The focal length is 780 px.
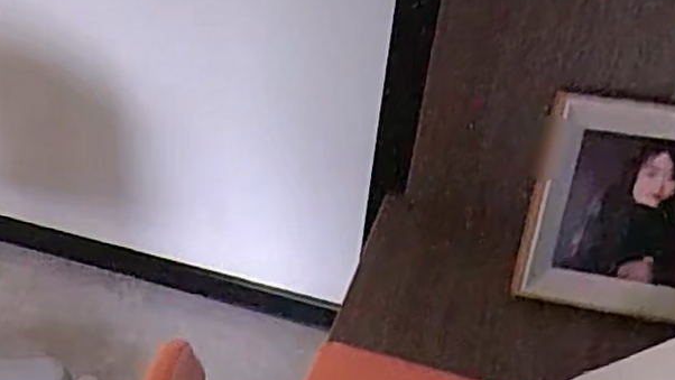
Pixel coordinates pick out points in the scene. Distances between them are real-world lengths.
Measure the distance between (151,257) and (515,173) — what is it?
3.572 feet

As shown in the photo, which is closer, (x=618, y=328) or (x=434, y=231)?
(x=618, y=328)

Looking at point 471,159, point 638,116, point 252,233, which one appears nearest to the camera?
point 638,116

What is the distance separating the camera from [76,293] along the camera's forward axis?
1714mm

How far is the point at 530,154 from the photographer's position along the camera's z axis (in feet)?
2.505

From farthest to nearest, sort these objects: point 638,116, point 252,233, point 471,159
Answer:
1. point 252,233
2. point 471,159
3. point 638,116

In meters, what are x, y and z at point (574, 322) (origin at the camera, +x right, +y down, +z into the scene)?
(0.209, 0.123, 0.745)

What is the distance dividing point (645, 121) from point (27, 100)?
1.125 metres

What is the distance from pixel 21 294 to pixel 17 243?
0.176 metres

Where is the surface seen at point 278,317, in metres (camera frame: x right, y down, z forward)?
(-0.131, 0.278, 1.666)

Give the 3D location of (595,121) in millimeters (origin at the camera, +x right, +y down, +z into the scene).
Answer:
(214, -55, 728)

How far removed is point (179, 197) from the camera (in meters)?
1.567

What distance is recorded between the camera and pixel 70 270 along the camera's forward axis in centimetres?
172.4

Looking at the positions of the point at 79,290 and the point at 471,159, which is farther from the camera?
the point at 79,290

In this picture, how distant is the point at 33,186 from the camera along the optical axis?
163.1cm

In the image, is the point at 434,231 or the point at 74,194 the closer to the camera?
the point at 434,231

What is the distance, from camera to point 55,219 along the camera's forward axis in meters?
1.667

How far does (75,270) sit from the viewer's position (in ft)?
5.702

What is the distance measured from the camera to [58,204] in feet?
5.414

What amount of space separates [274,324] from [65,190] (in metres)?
0.541

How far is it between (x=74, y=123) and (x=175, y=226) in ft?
1.005

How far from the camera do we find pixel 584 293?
73.8 centimetres

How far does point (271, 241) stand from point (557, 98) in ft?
3.037
